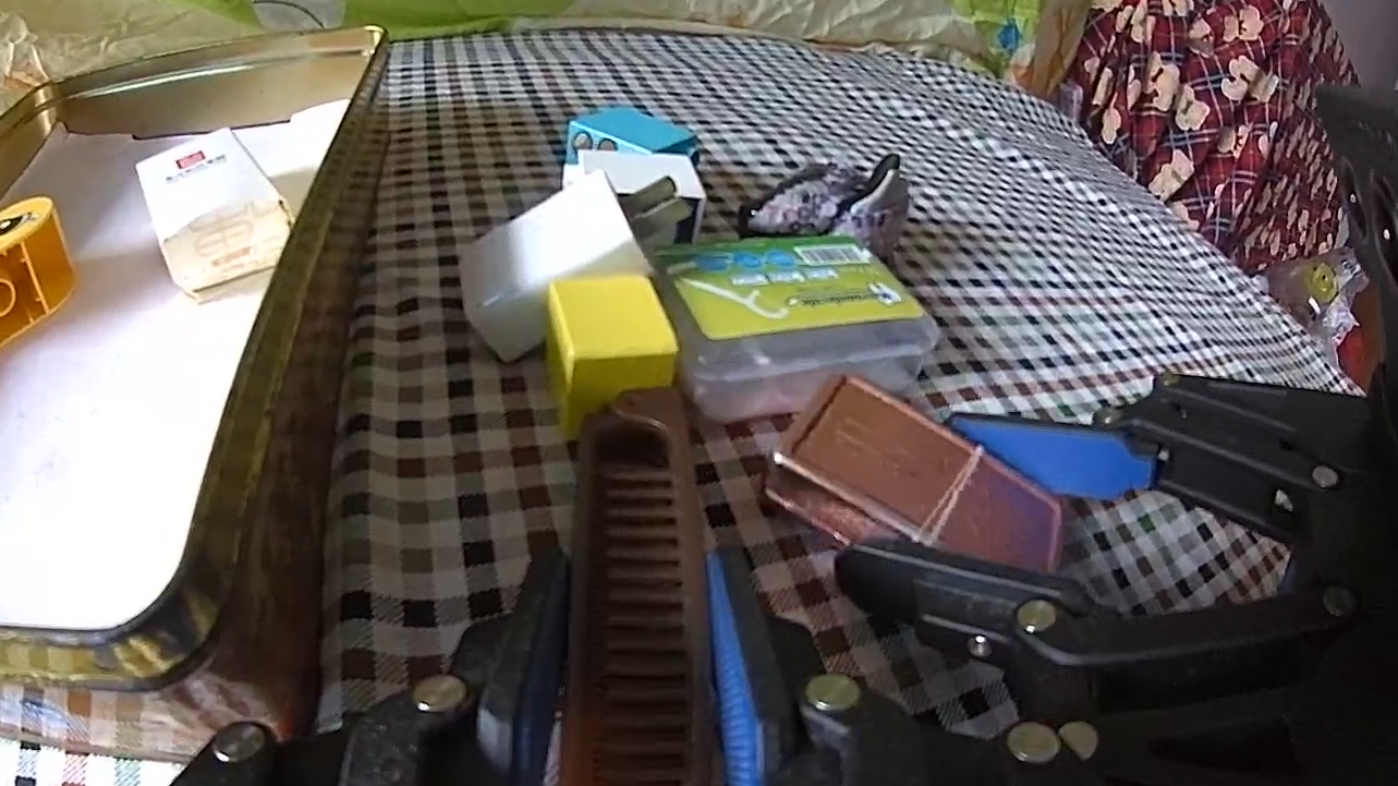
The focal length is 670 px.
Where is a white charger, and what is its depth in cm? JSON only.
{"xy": [547, 270], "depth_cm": 16.0}
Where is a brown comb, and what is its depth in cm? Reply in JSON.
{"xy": [634, 625], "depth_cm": 11.1}
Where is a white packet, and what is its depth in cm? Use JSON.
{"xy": [215, 210], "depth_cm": 16.3}
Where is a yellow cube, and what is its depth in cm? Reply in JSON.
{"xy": [612, 347], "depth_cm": 14.4}
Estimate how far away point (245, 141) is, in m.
0.254
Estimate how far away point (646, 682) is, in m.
0.105
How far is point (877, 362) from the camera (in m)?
0.166
